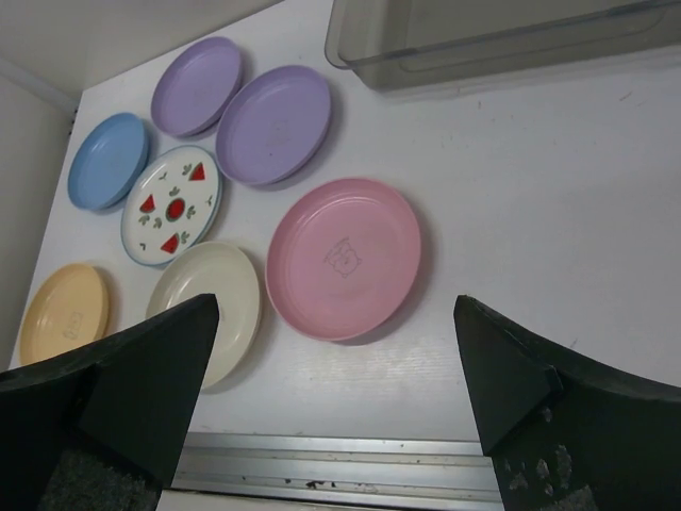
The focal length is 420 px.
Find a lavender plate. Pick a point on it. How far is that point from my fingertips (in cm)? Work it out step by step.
Where the fingertips would meet: at (333, 306), depth ≈ 14.9 cm
Lavender plate: at (195, 91), depth ≈ 73.7 cm
Ahead = object depth - fingertip depth = 73.7 - 14.9 = 58.8 cm
Right of the fingertips ≈ -26.9 cm
Down from the fingertips ≈ -30.6 cm
Straight-line distance = sqrt(ahead^2 + right^2 + down^2) = sqrt(58.8^2 + (-26.9)^2 + (-30.6)^2) = 71.5 cm
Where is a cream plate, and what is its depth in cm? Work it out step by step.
Location: (171, 207)
Edges: (139, 262), (203, 150)
Span in the image = sqrt((203 - 139)^2 + (262 - 150)^2) = 129 px
True span ≈ 20.5 cm
Distance = focal length * true span / span in the image = 420 * 20.5 / 129 = 66.7 cm
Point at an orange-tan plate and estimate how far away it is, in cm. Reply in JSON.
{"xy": [67, 314], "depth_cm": 68.7}
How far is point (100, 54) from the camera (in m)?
0.837
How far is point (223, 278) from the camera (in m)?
0.575
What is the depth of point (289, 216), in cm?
54.7
